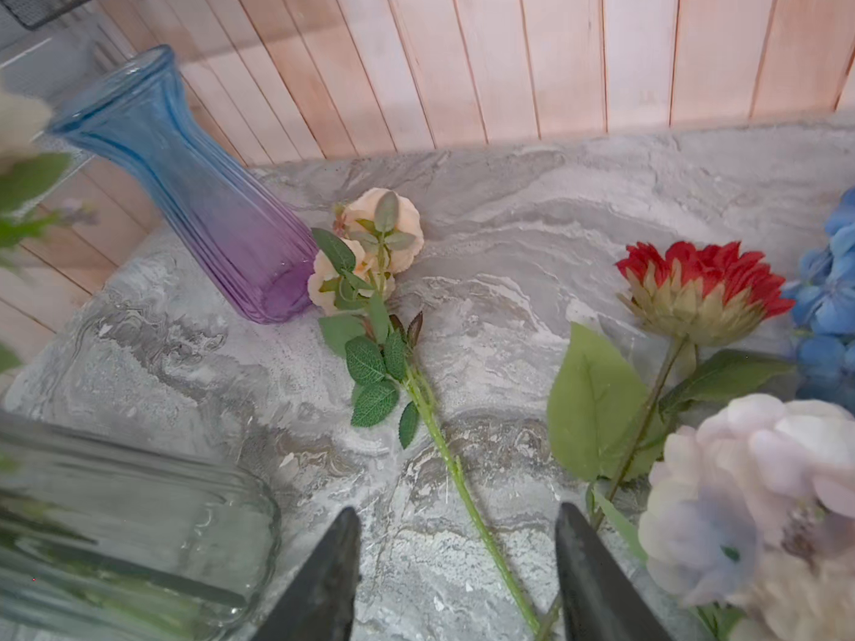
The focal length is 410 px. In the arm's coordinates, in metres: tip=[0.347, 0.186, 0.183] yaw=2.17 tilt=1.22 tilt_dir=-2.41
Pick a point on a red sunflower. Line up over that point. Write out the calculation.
Red sunflower: pixel (695, 283)
Where the gripper would land: (556, 615)
Offset right in the picture ≈ 0.113 m
Offset up in the picture ≈ 0.135 m
Picture right, in the arm's axes = (cos(yaw), sin(yaw)) = (cos(2.17), sin(2.17)) = (-0.564, 0.826)
Picture up, in the arm's axes = (-sin(yaw), cos(yaw)) = (-0.826, -0.564)
Move = offset right × picture right + offset up × picture up = 0.113 × (-0.564, 0.826) + 0.135 × (-0.826, -0.564) = (-0.175, 0.017) m
New position = tip + move = (0.347, 0.186) + (-0.175, 0.017) = (0.172, 0.203) m
Length of the move = √((-0.175)² + 0.017²) = 0.176 m
Lined up before the move (within 0.02 m)? 0.176 ≥ 0.02, so no
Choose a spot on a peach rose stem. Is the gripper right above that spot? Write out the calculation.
Peach rose stem: pixel (468, 492)
Where the gripper would land: (556, 615)
Offset right in the picture ≈ -0.046 m
Offset up in the picture ≈ 0.062 m
Picture right, in the arm's axes = (cos(yaw), sin(yaw)) = (cos(2.17), sin(2.17)) = (-0.564, 0.826)
Picture up, in the arm's axes = (-sin(yaw), cos(yaw)) = (-0.826, -0.564)
Move = offset right × picture right + offset up × picture up = -0.046 × (-0.564, 0.826) + 0.062 × (-0.826, -0.564) = (-0.025, -0.073) m
New position = tip + move = (0.347, 0.186) + (-0.025, -0.073) = (0.322, 0.113) m
Length of the move = √((-0.025)² + (-0.073)²) = 0.077 m
Lined up (within 0.02 m)? 0.077 ≥ 0.02, so no
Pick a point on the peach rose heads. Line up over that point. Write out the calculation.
Peach rose heads: pixel (379, 232)
Where the gripper would land: (556, 615)
Offset right in the picture ≈ -0.111 m
Offset up in the picture ≈ 0.273 m
Picture right, in the arm's axes = (cos(yaw), sin(yaw)) = (cos(2.17), sin(2.17)) = (-0.564, 0.826)
Picture up, in the arm's axes = (-sin(yaw), cos(yaw)) = (-0.826, -0.564)
Move = offset right × picture right + offset up × picture up = -0.111 × (-0.564, 0.826) + 0.273 × (-0.826, -0.564) = (-0.163, -0.246) m
New position = tip + move = (0.347, 0.186) + (-0.163, -0.246) = (0.184, -0.060) m
Length of the move = √((-0.163)² + (-0.246)²) = 0.295 m
Lined up before the move (within 0.02 m)? 0.295 ≥ 0.02, so no
